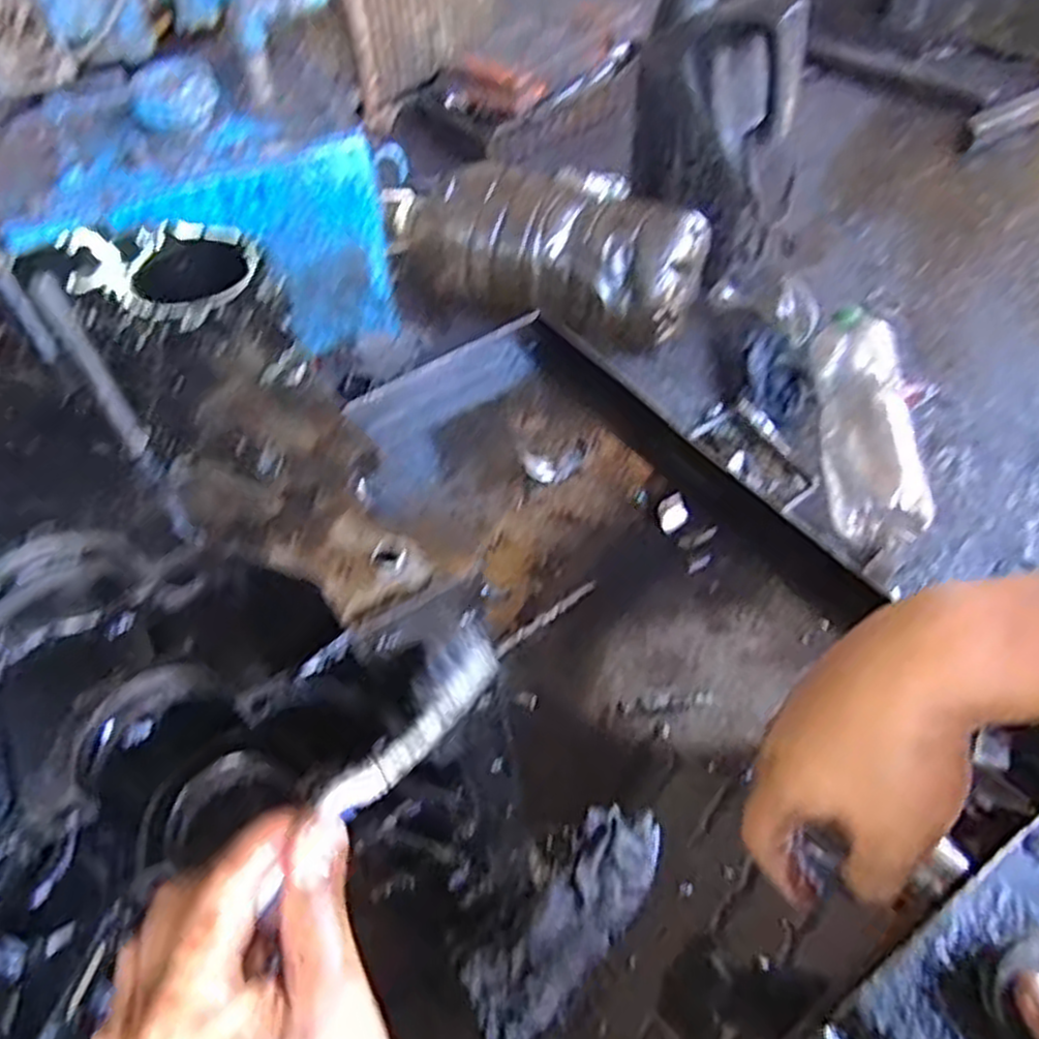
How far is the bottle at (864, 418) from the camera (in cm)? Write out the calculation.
Edges: (837, 314), (891, 550)
Real span ≈ 25.7 cm
Apparent span = sqrt((891 - 837)^2 + (550 - 314)^2) = 242 px
Focal length ≈ 810 px
Distance = focal length * real span / apparent span = 810 * 25.7 / 242 = 86.0 cm
